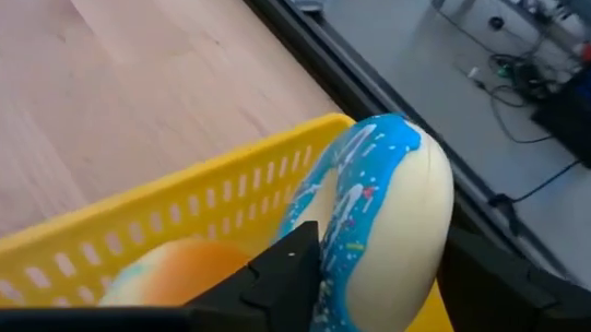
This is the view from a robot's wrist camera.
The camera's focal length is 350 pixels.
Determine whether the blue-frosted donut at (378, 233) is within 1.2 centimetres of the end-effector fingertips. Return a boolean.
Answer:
false
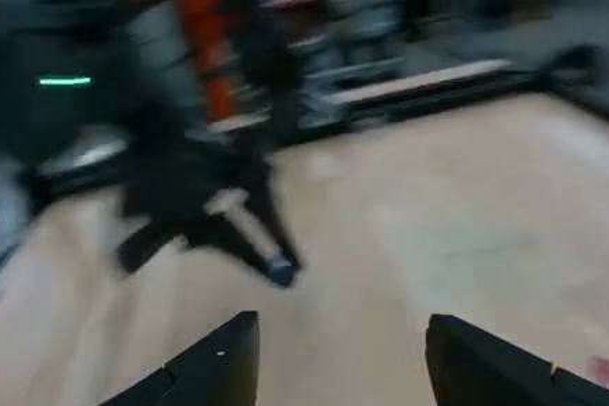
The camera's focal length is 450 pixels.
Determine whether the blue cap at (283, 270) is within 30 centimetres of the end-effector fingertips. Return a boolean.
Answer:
true
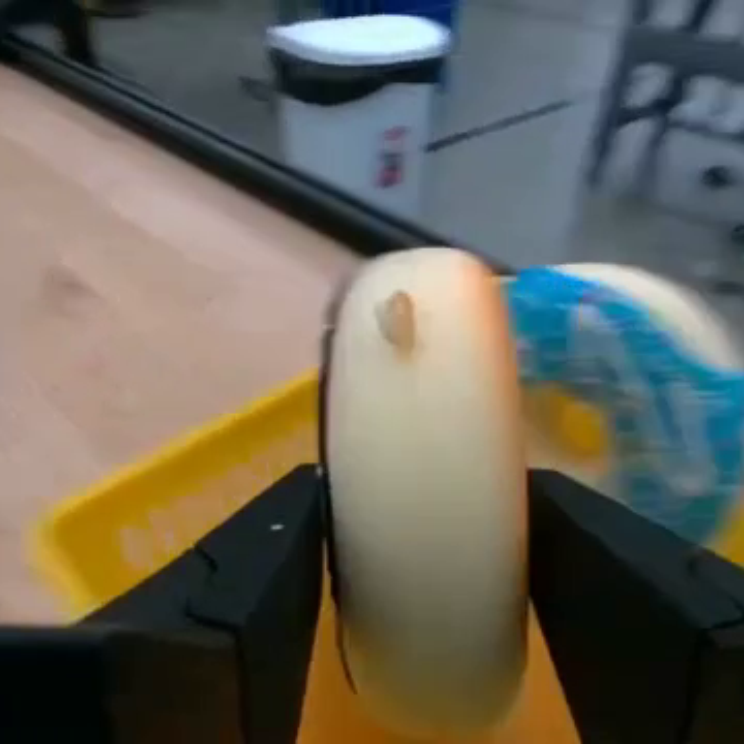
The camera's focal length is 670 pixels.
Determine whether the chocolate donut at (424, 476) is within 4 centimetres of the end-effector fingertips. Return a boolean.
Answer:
true
